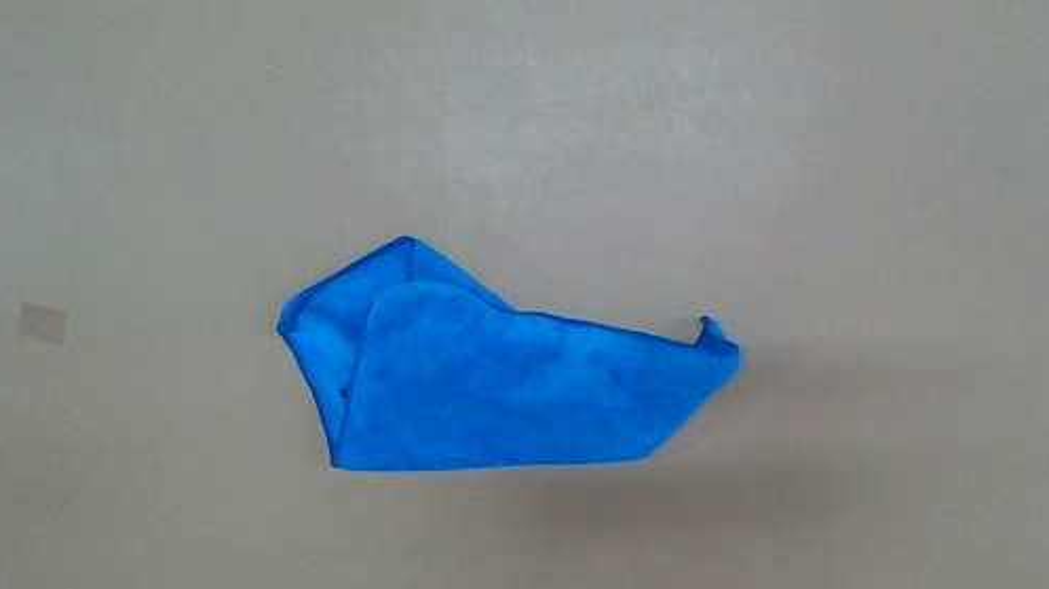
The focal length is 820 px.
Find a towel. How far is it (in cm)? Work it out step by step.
Location: (431, 376)
Endpoints: (294, 353), (739, 353)
Span in pixels = 739 - 294 = 445 px
Real span ~ 30.0 cm
Distance from the camera = focal length * real span / span in pixels = 820 * 30.0 / 445 = 55.3 cm
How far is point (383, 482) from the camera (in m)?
0.58
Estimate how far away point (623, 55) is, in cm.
53.2
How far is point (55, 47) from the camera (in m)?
0.53
